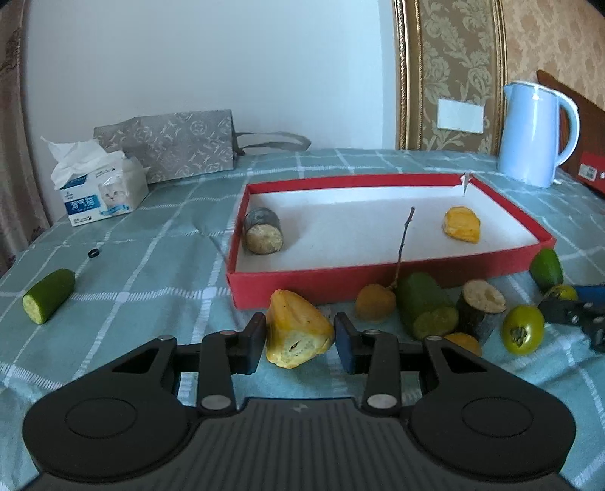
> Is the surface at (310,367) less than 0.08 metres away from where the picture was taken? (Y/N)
N.
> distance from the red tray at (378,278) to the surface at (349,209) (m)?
Approximately 0.163 metres.
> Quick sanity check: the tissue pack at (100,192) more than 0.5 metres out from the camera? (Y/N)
N.
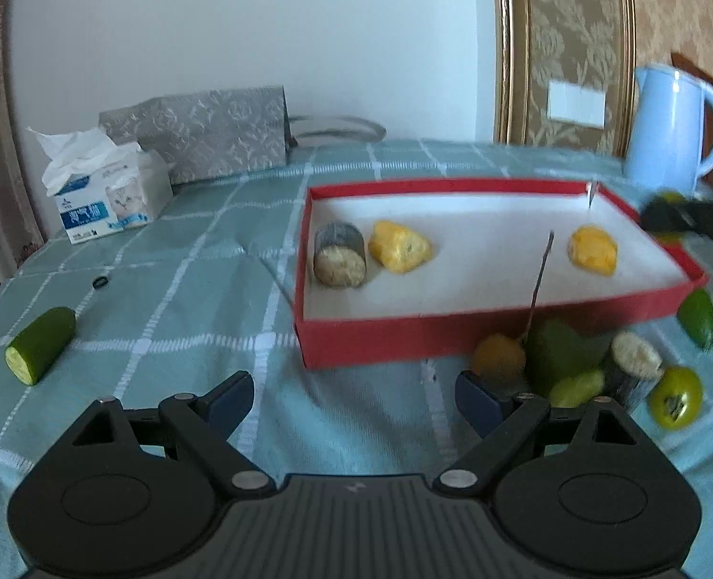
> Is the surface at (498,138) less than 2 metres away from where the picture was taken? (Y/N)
Y.
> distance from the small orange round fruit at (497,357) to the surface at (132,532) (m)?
Approximately 0.159 metres.
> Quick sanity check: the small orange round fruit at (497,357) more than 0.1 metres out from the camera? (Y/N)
Y.
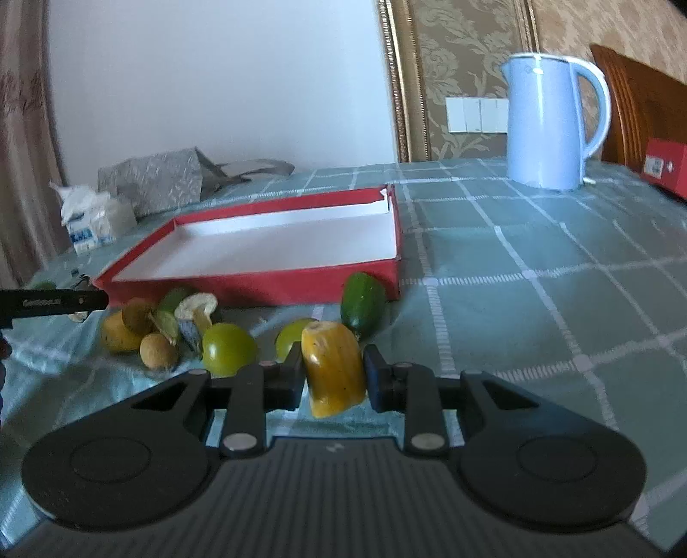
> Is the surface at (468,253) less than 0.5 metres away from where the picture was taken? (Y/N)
Y.
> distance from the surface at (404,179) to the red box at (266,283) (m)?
Approximately 0.385 metres.
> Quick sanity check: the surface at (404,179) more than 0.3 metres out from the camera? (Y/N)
Y.
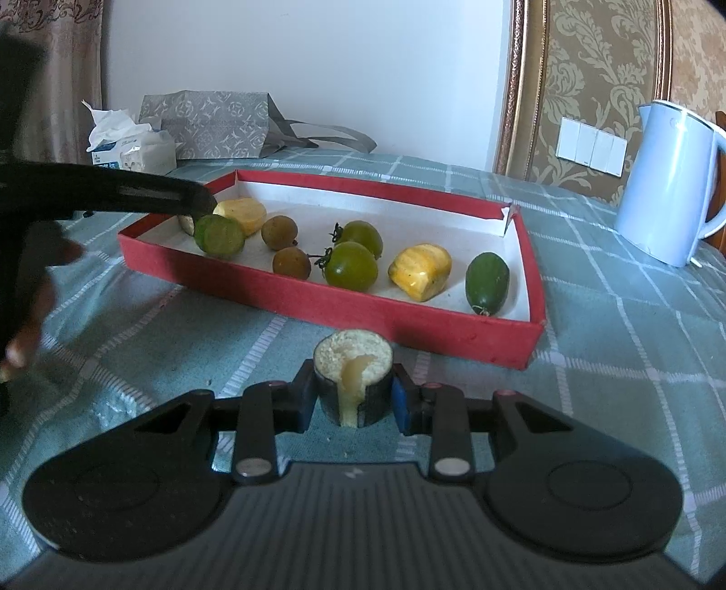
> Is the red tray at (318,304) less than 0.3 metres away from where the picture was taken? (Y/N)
Y.
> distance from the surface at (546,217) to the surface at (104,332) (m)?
Approximately 0.503 metres.
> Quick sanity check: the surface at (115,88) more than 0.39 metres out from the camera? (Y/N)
Y.
